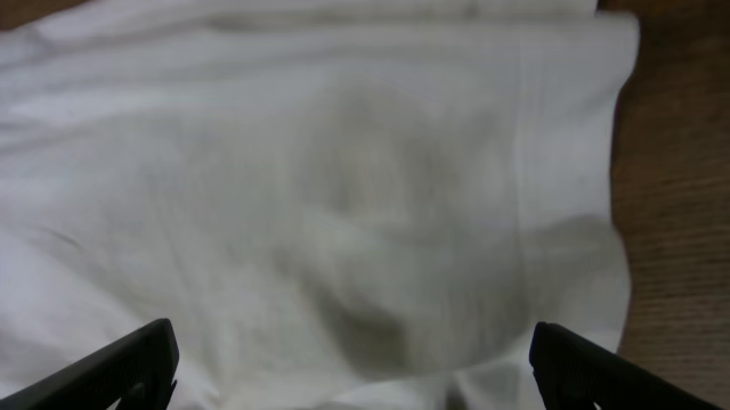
(1) Give me the direct distance from pixel x=106, y=30 to pixel x=307, y=205. I need it in inches. Tell me briefly.
Solution: Around 4.3 in.
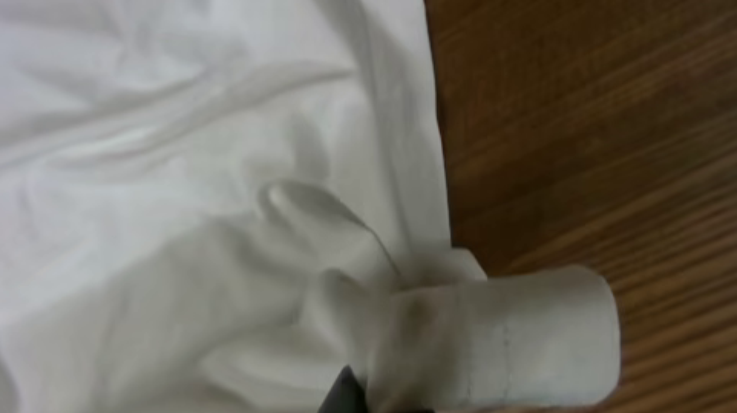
(2) Give me the direct distance from pixel x=699, y=396 to pixel x=405, y=164. I need it in inches. Tell me briefly.
Solution: Around 5.8 in.
